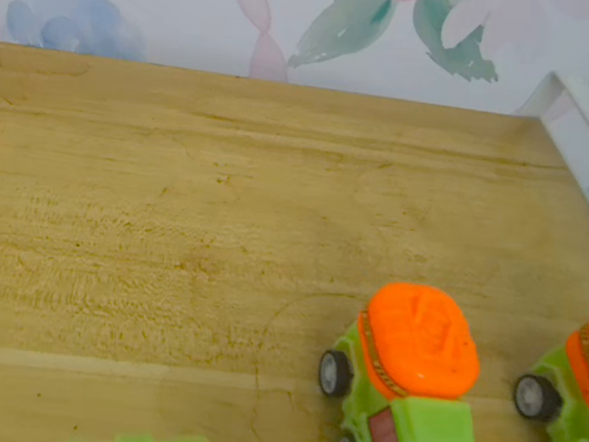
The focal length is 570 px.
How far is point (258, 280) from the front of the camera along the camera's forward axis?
0.200 meters

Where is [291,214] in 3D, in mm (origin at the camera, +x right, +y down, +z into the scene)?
(-4, -2, 223)

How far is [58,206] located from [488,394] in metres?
0.152

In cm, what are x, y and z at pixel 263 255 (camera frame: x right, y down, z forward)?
(-1.3, 1.2, 20.7)

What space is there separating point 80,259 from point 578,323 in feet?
0.584

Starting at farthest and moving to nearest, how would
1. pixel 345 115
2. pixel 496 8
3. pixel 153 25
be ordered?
1. pixel 153 25
2. pixel 496 8
3. pixel 345 115

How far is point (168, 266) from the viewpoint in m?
0.189

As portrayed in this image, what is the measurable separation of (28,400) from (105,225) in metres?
0.064

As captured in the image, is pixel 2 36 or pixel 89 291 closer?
pixel 89 291

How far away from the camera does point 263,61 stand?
512mm

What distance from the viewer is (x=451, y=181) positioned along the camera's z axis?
26.6 cm

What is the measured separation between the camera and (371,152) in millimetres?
261

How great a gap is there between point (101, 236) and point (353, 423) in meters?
0.096

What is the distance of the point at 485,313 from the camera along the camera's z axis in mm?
226

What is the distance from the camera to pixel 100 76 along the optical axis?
0.770 feet

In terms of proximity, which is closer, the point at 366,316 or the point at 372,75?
the point at 366,316

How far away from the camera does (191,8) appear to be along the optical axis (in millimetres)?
485

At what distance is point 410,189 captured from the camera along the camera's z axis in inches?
10.02

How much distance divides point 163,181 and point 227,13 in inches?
12.37

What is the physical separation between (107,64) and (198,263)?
0.104m

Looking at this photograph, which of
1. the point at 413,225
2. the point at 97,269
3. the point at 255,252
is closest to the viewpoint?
the point at 97,269

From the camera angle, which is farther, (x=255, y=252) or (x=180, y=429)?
(x=255, y=252)

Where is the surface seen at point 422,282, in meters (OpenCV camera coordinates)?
(0.042, 0.021, 0.225)
